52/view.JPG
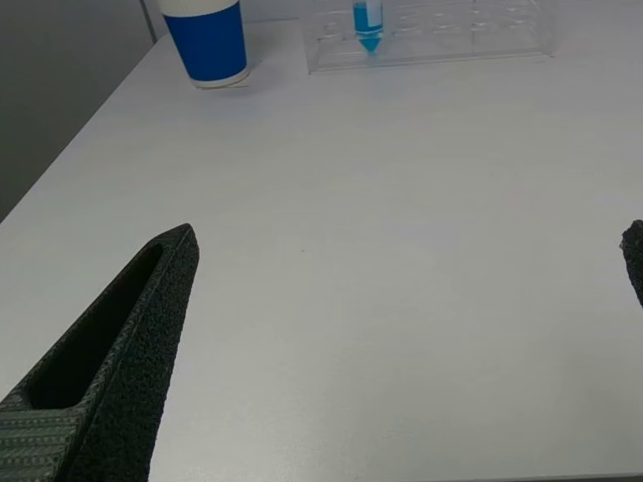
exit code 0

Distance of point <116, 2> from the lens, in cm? 74.6 centimetres
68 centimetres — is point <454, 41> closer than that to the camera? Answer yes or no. Yes
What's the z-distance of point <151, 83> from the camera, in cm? 57.2 centimetres
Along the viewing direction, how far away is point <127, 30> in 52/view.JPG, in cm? 77.4 centimetres
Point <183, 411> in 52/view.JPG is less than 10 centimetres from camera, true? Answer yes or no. No
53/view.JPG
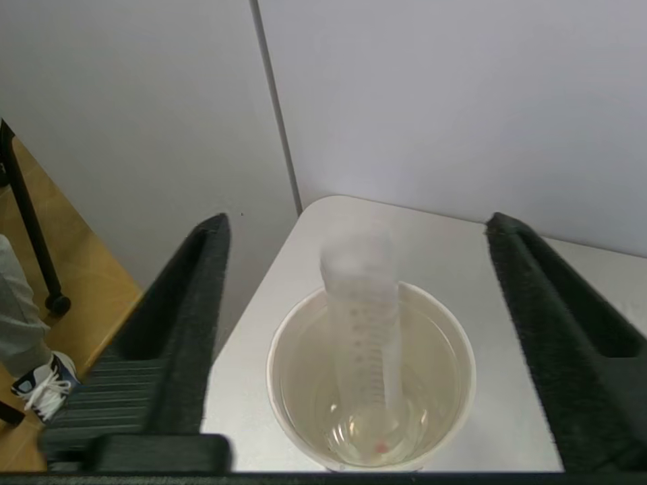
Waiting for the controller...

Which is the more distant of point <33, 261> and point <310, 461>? Point <33, 261>
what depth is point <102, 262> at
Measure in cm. 151.3 centimetres
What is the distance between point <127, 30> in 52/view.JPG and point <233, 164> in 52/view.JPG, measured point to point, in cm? 46.5 centimetres
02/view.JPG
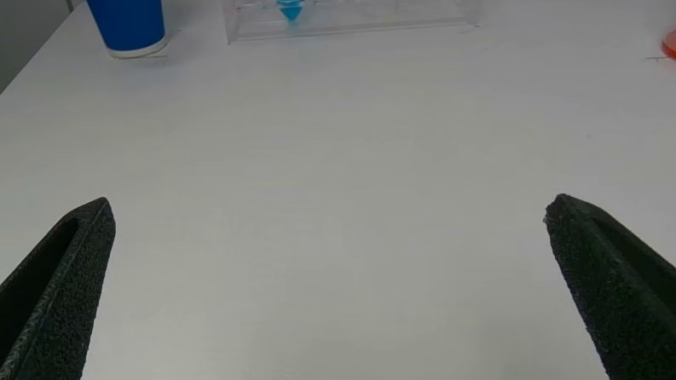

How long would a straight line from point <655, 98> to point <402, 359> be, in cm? 29.6 centimetres
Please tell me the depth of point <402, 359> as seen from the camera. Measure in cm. 24.4 centimetres
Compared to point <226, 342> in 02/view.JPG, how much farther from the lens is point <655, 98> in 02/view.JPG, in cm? 16.3 centimetres
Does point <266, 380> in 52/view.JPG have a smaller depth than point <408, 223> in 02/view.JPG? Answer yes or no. Yes
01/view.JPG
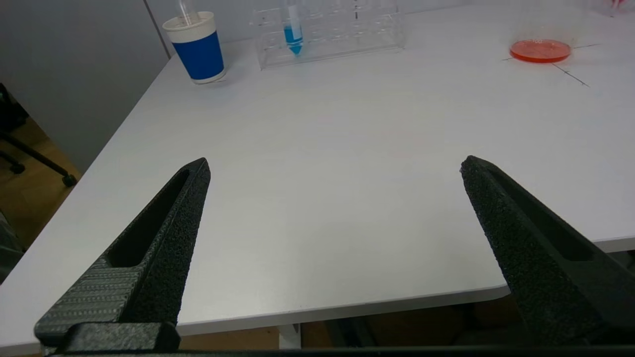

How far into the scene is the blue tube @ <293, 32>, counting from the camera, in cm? 51.7 centimetres
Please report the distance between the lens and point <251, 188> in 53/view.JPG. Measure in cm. 45.9 centimetres
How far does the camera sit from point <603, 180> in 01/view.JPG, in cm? 26.2 centimetres
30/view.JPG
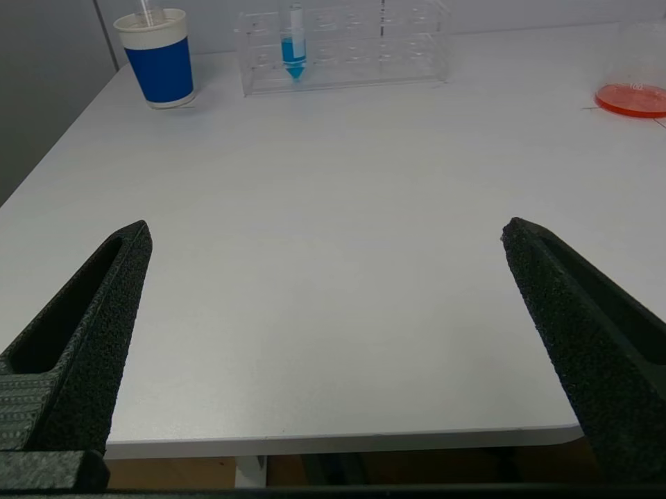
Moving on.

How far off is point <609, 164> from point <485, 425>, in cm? 27.2 centimetres
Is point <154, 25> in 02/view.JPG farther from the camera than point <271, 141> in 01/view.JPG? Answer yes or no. Yes
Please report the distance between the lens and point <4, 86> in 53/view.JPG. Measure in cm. 51.7 centimetres
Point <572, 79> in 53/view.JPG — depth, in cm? 23.5 centimetres
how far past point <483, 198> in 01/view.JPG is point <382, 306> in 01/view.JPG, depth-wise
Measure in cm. 10.9 centimetres
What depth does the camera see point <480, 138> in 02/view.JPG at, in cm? 38.1 centimetres
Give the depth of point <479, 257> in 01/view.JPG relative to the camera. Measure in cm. 22.8 centimetres
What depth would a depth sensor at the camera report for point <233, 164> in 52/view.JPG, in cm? 42.1 centimetres
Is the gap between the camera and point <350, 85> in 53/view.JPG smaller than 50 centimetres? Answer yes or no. Yes
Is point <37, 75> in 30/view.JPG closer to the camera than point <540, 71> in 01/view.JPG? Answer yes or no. No
